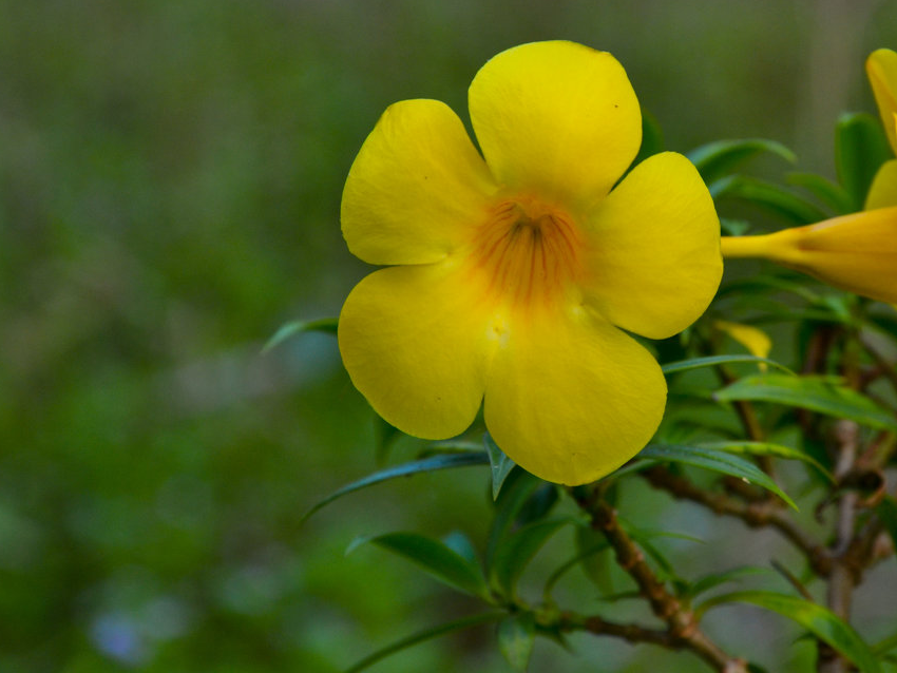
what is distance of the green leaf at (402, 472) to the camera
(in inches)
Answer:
Roughly 10.1 in.
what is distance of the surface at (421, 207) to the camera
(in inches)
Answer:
Roughly 9.2 in.
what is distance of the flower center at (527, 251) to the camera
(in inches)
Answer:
Roughly 10.0 in.
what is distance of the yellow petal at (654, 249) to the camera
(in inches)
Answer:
Roughly 9.0 in.
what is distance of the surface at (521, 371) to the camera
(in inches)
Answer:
Roughly 9.1 in.
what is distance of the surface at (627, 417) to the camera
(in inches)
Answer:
Roughly 8.9 in.
